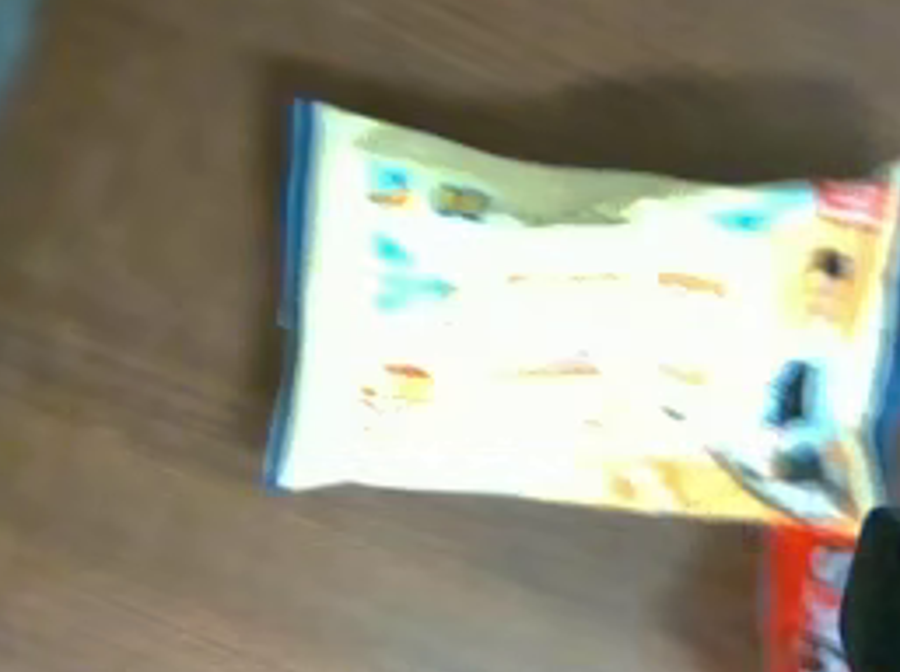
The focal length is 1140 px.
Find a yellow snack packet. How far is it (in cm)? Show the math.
Location: (600, 337)
Edges: (578, 503), (607, 172)
Span in pixels = sqrt((607 - 578)**2 + (503 - 172)**2) = 332 px
Actual span ~ 11.9 cm
Distance from the camera = focal length * actual span / span in pixels = 1140 * 11.9 / 332 = 40.9 cm
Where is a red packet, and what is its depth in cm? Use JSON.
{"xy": [796, 624], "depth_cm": 40.5}
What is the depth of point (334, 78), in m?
0.424
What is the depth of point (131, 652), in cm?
41.5
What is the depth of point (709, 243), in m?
0.383
